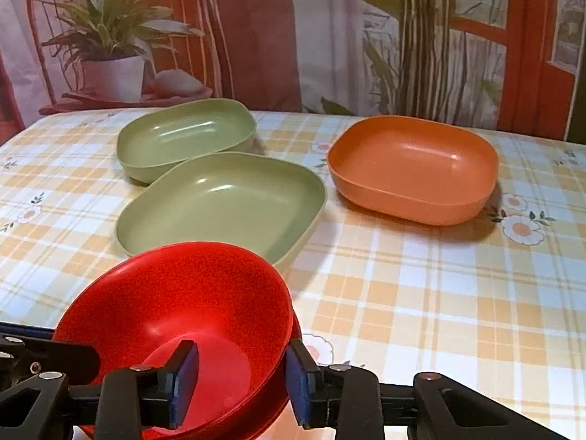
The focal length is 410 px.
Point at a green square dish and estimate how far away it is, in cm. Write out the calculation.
Position in the image: (259, 203)
Edges: (135, 199), (318, 217)
Size in the image = √((318 − 135)² + (217 − 199)²) = 184 px
True size ≈ 14.8 cm
Distance from the camera = focal length × true size ÷ size in the image = 410 × 14.8 ÷ 184 = 33.0 cm
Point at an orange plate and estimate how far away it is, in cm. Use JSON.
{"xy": [412, 169], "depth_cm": 35.5}
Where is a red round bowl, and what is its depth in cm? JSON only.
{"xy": [219, 296], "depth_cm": 20.0}
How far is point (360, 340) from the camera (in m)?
0.237
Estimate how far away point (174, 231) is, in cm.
33.5
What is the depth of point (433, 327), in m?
0.233
